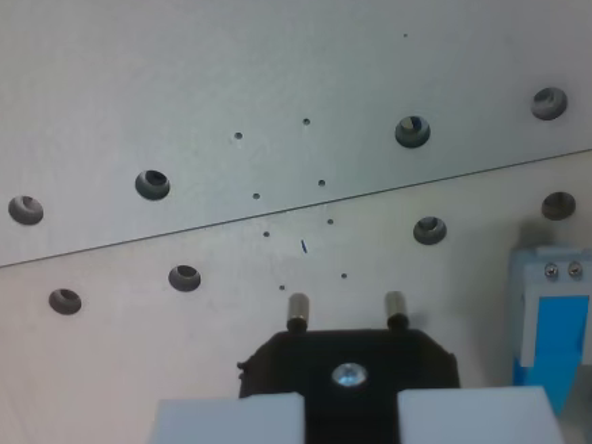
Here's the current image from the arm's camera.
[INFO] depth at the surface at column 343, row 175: 43.2 cm
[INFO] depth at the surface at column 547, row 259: 42.0 cm
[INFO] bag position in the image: not in the image
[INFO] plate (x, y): column 96, row 61
